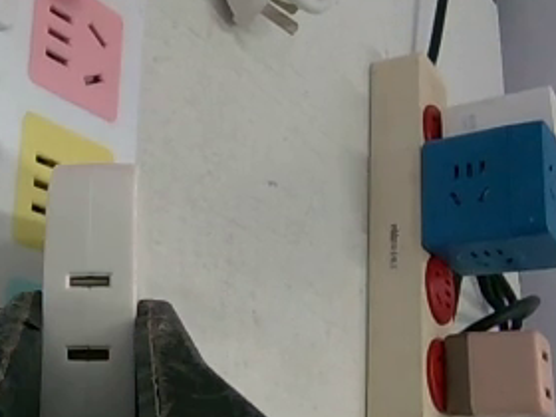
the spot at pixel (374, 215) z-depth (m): 0.437
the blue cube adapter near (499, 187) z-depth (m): 0.404
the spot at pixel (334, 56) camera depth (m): 0.433
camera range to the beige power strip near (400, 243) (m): 0.425
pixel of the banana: Not in this picture.
